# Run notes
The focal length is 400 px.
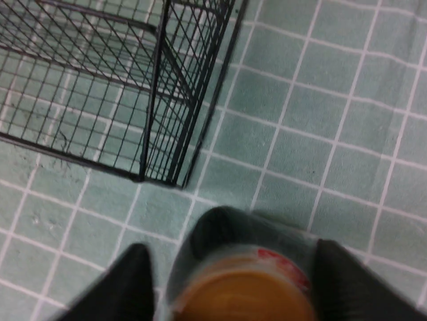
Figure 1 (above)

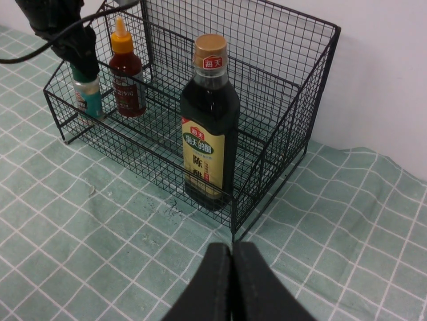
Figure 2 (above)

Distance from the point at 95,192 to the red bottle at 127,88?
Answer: About 18.0 cm
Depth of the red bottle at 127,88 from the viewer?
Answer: About 67.9 cm
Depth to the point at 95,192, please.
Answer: About 64.8 cm
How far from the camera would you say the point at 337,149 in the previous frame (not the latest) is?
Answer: About 32.5 cm
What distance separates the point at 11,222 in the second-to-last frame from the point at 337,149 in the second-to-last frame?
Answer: About 28.5 cm
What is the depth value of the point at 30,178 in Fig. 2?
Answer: About 67.0 cm
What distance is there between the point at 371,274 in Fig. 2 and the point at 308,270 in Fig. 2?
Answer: About 8.5 cm
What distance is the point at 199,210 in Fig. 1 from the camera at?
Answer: About 33.2 cm
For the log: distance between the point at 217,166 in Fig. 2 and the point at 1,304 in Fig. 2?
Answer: About 33.3 cm
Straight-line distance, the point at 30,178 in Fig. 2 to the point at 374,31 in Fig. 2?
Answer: About 57.1 cm
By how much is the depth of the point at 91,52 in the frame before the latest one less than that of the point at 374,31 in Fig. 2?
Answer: 18.3 cm
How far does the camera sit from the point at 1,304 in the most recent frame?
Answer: About 52.5 cm
